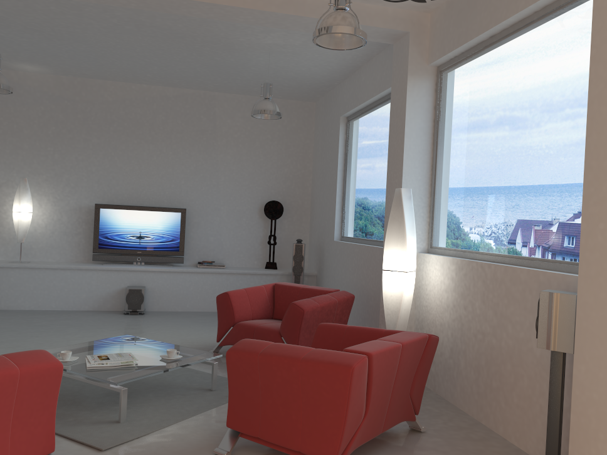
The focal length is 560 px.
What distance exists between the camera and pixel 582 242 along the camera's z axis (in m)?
2.94

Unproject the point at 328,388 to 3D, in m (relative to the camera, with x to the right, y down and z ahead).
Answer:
(0.13, 0.87, 2.99)

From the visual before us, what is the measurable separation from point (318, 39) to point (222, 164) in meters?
5.43

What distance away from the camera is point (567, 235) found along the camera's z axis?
11.6ft

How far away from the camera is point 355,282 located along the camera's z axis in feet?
23.2

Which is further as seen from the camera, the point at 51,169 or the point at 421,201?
the point at 51,169

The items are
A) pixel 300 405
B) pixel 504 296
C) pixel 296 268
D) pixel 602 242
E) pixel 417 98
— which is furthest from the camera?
pixel 296 268

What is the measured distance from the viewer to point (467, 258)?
15.3 ft

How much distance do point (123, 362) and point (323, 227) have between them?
16.1ft

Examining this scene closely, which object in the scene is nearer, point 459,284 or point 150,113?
point 459,284

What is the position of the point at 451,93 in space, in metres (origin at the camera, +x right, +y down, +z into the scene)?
(1.36, -1.23, 5.10)

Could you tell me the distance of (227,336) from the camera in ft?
18.7

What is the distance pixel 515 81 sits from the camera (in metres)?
4.16

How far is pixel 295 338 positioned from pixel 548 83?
3.02 m

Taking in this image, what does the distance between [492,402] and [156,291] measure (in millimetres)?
5636

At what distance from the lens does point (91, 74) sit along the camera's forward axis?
8.36 metres

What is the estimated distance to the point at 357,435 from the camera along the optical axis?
3.12 meters

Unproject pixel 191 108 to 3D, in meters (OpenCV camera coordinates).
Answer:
(-1.81, -1.92, 9.02)

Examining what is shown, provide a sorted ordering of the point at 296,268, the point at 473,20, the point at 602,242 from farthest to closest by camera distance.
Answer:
the point at 296,268
the point at 473,20
the point at 602,242

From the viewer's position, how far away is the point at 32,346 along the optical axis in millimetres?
5825

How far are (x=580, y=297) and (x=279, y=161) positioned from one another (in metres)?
6.87

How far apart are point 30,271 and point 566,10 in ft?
24.2

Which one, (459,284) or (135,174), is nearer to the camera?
(459,284)
